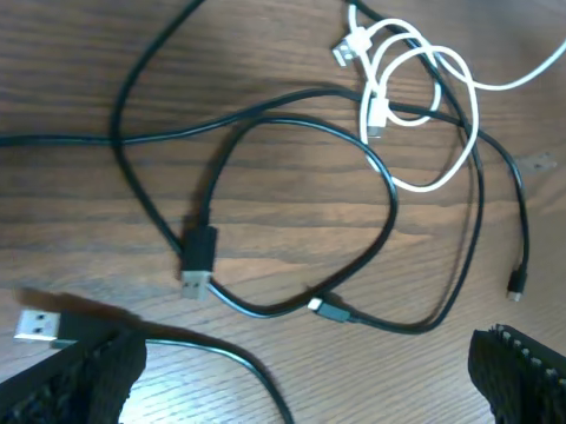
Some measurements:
measured depth of the wooden table at [50, 71]: 0.170 m
the point at [294, 263] vs the point at [66, 125] nearer camera: the point at [66, 125]
nearer item, the point at [364, 289] vs the point at [461, 201]: the point at [364, 289]
distance from camera to the point at [555, 60]: 0.359 m
